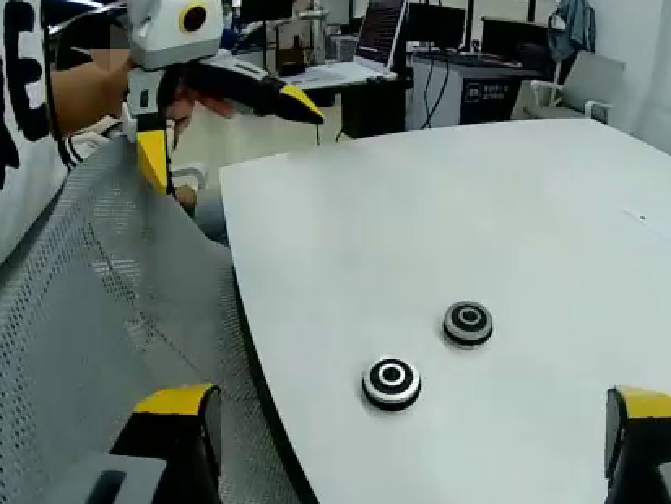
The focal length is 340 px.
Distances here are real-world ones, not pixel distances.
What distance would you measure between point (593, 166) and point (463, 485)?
2.243ft

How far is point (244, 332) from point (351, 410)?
138 mm

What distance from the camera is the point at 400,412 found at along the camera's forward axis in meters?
0.231

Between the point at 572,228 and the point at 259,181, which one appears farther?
the point at 259,181

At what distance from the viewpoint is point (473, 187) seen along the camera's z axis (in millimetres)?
492

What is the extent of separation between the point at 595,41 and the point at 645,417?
2690 mm

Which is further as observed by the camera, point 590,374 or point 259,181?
point 259,181

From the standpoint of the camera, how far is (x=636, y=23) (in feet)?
3.895

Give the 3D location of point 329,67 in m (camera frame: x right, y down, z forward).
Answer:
(-0.037, -0.521, 0.886)

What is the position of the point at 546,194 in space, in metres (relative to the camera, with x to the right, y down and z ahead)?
(0.332, -0.091, 0.468)

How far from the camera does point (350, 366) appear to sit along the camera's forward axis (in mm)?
268

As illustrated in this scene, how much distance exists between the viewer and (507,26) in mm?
2398

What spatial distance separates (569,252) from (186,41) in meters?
0.457

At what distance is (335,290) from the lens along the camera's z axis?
0.340 m

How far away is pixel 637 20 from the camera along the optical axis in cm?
116.5

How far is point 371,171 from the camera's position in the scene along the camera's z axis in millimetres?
552

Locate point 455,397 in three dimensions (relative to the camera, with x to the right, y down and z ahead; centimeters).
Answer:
(8.6, 11.2, 23.3)

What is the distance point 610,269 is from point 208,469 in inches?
17.19

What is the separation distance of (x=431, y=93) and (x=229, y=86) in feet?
7.126

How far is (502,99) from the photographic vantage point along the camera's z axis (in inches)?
78.47

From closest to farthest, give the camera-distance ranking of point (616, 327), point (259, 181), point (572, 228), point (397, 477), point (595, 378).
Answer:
point (397, 477), point (595, 378), point (616, 327), point (572, 228), point (259, 181)

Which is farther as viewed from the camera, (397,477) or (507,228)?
(507,228)

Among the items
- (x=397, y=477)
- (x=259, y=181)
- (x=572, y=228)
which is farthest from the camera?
(x=259, y=181)
